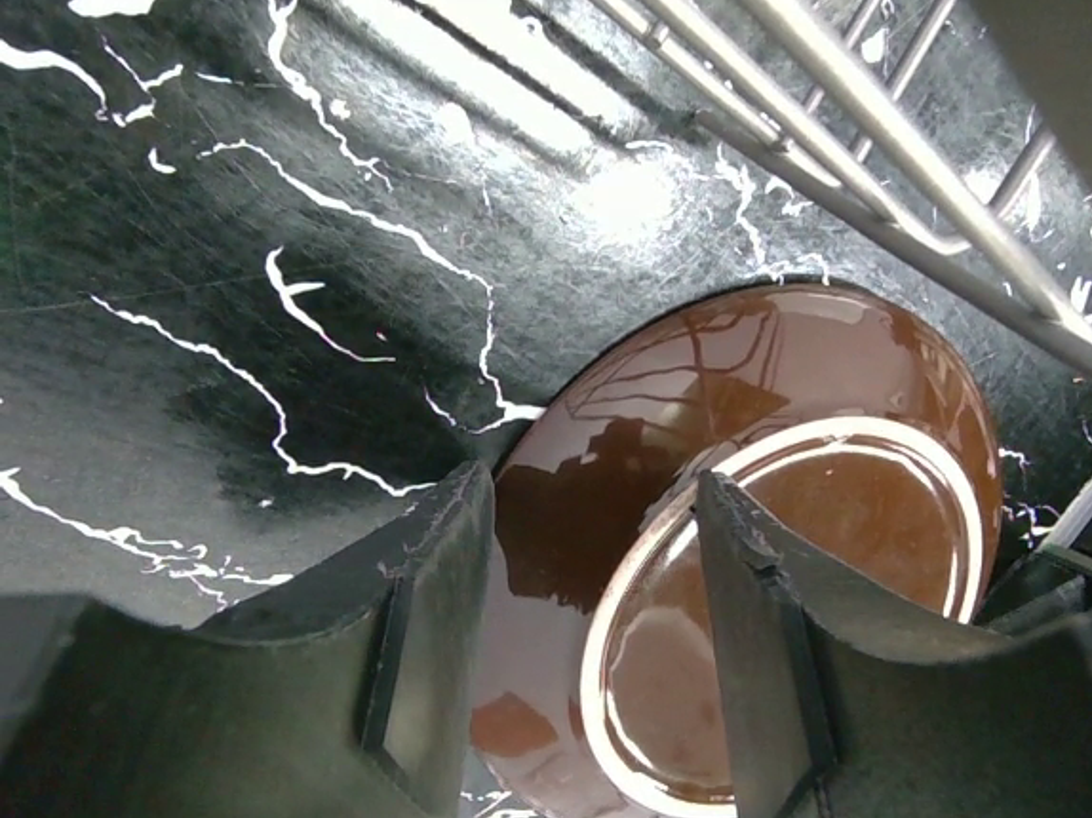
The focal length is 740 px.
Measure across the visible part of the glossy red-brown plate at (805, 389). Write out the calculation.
True span ≈ 14.7 cm
Opposite edges: (478, 748), (948, 346)
Span in the image = sqrt((948 - 478)^2 + (748 - 346)^2) = 618 px
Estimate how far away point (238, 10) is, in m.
0.104
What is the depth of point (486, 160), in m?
0.128
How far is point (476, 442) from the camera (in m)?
0.149
